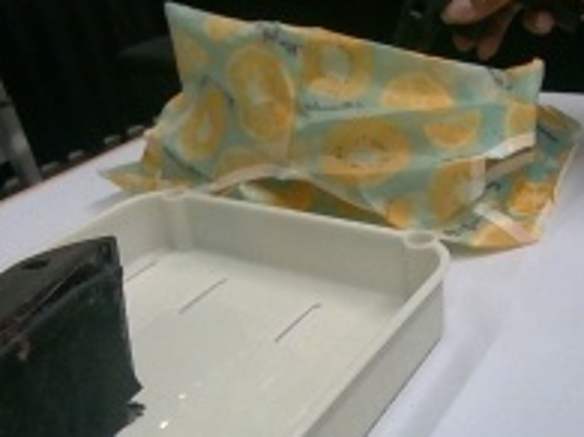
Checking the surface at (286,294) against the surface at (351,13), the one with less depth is the surface at (286,294).
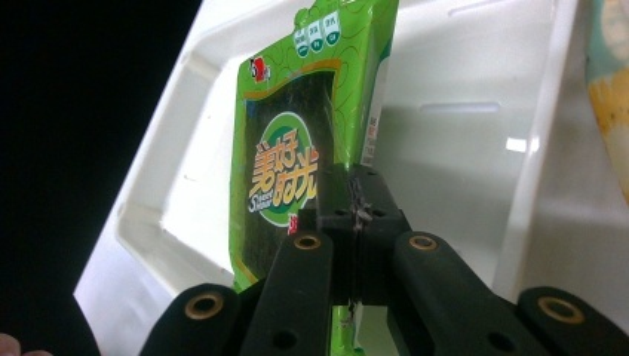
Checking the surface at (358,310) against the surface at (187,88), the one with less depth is the surface at (358,310).
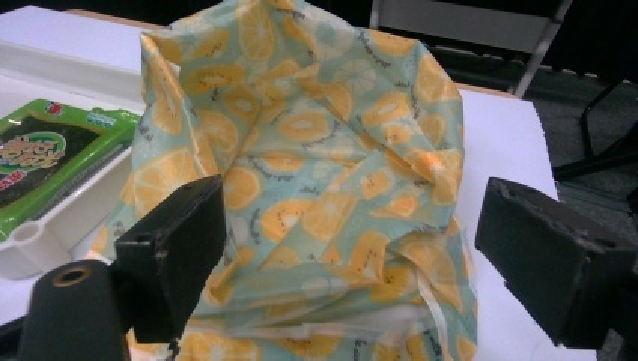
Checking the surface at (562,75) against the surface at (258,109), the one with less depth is the surface at (258,109).
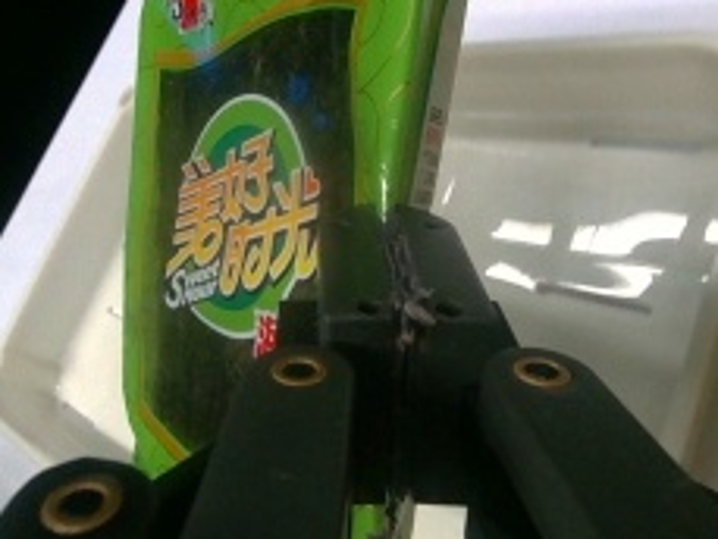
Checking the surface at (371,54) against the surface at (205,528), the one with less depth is the surface at (205,528).
